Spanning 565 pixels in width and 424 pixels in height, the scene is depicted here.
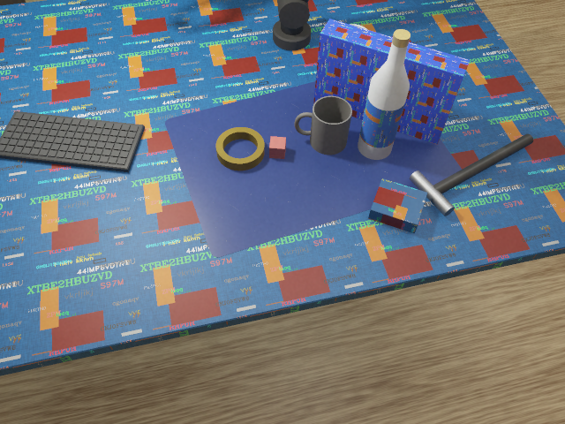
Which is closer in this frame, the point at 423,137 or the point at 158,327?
the point at 158,327

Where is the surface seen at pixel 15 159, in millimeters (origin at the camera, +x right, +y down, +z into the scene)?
(-576, -113, 1157)

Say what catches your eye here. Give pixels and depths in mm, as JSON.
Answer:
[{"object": "cube", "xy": [277, 147], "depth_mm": 1150}, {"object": "hammer", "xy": [465, 174], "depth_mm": 1132}]

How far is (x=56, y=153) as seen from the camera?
45.34 inches

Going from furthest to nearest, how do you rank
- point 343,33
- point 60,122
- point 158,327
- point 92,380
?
point 92,380, point 60,122, point 343,33, point 158,327

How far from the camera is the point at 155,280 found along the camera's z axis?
100.6 centimetres

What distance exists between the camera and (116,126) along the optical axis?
1198 mm

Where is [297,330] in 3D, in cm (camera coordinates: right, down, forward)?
(4.6, 35.5, 160.5)

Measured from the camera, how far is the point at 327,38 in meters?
1.110

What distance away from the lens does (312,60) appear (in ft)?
4.465

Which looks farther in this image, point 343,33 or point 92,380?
point 92,380

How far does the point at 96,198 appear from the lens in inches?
43.64

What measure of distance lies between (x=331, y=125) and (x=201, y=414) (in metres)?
0.874

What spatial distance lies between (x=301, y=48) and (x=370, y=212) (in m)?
0.534

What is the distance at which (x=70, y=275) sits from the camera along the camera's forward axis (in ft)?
3.308

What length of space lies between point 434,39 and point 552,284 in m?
0.875

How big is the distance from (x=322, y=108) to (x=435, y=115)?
242 mm

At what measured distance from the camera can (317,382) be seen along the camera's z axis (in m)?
1.521
